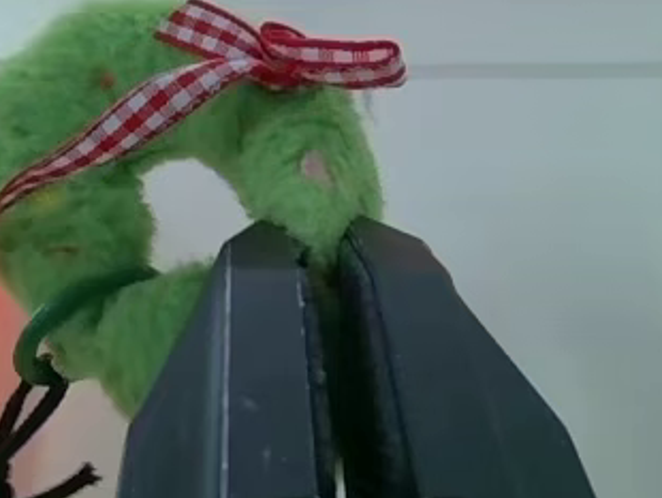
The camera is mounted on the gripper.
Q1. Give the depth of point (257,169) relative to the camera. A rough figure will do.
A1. 10 cm

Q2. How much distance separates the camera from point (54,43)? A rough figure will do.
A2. 11 cm

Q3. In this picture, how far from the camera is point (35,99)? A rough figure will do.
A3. 11 cm

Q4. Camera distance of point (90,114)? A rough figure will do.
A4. 11 cm

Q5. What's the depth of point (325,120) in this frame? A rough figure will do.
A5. 10 cm

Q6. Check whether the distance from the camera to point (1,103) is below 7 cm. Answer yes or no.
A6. No

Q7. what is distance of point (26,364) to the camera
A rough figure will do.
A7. 11 cm

